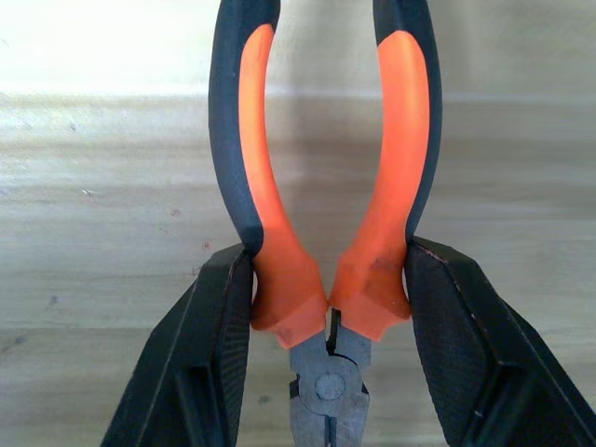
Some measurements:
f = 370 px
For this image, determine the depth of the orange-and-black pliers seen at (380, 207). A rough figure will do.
It's 3 inches away.
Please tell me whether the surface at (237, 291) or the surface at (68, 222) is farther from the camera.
It's the surface at (68, 222).
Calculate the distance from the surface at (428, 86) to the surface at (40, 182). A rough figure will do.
~5 inches
